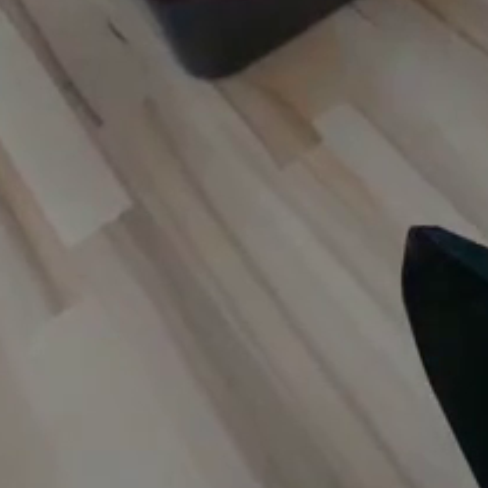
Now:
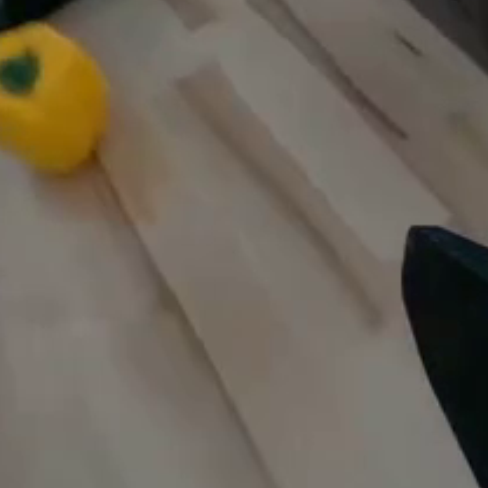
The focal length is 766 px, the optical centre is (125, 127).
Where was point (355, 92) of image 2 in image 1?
[64, 77]
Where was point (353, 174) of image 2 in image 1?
[52, 160]
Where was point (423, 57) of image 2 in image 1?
[127, 43]
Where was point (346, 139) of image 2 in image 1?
[50, 124]
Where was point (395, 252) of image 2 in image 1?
[80, 236]
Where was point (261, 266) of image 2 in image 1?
out of view
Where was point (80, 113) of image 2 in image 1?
out of view
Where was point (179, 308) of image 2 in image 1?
out of view
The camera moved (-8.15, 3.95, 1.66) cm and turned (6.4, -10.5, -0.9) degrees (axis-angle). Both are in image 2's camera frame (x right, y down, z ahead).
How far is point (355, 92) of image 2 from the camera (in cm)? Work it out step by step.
Match in image 1: (64, 77)
Lens distortion: small
Without the rotation = (64, 77) rotated by (-6.4, 10.5, 0.9) degrees = (205, 163)
Parallax in x = 205 - 355 = -150 px
Pixels from centre = 205 - 125 = 80 px
Depth = (focal length × move right - pixels from centre × move ahead) / parallax = (766 × (-8.15) - 80 × 1.66) / (-150) = (-6242.9 - 132.8) / (-150) = -6375.7 / (-150) = 42.5 cm
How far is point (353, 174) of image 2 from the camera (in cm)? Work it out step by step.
Match in image 1: (52, 160)
Lens distortion: small
Without the rotation = (52, 160) rotated by (-6.4, 10.5, 0.9) degrees = (192, 247)
Parallax in x = 192 - 353 = -161 px
Pixels from centre = 192 - 125 = 67 px
Depth = (focal length × move right - pixels from centre × move ahead) / parallax = (766 × (-8.15) - 67 × 1.66) / (-161) = (-6242.9 - 111.22) / (-161) = -6354.12 / (-161) = 39.5 cm
